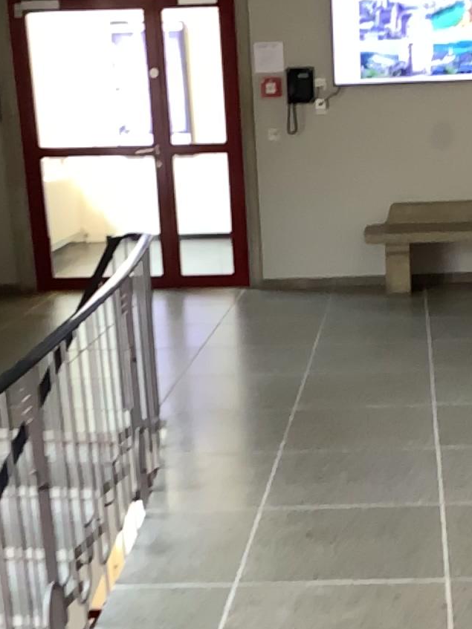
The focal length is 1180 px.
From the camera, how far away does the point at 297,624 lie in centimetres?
347

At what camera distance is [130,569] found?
3.96 meters

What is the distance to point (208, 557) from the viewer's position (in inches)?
158

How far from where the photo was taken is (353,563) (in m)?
3.88

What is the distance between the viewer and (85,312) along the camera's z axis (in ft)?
13.1

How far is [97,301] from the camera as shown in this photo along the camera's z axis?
412 centimetres

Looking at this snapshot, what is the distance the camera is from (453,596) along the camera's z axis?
3572mm
